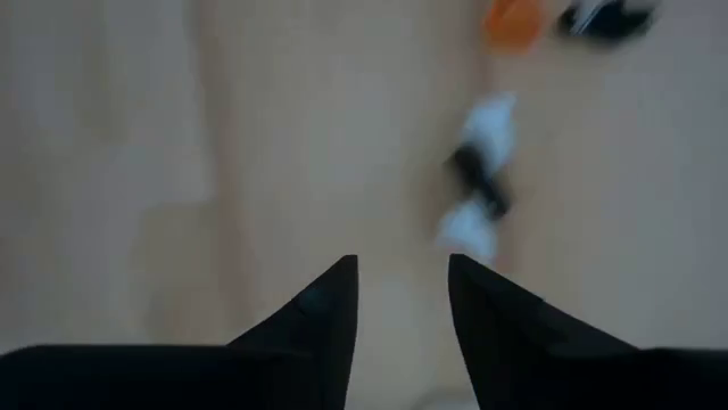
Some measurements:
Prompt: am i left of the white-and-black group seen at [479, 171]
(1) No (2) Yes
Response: (2)

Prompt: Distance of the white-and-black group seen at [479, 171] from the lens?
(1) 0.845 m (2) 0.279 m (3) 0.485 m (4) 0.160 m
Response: (4)

